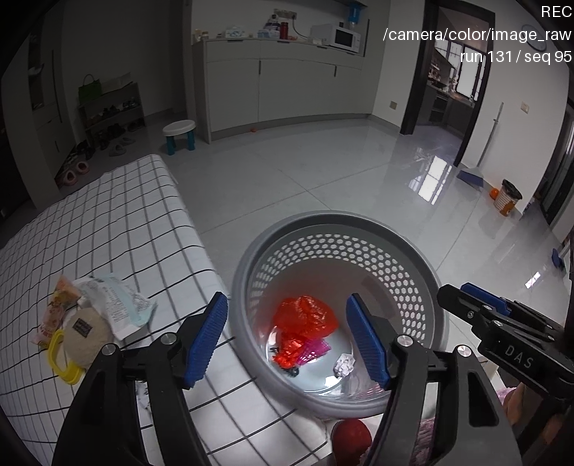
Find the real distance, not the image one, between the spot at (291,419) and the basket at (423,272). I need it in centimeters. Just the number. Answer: 24.6
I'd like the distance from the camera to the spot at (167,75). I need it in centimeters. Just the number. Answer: 187.3
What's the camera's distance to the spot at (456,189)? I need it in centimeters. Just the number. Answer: 140.3
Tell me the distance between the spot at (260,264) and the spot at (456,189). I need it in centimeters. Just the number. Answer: 189.5
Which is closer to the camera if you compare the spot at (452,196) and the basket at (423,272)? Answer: basket at (423,272)
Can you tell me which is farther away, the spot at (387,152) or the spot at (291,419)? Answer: spot at (387,152)
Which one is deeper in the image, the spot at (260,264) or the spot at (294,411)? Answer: spot at (260,264)
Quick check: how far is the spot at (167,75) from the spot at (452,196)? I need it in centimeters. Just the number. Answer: 332.0
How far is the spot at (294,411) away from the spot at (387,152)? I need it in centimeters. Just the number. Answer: 196.5
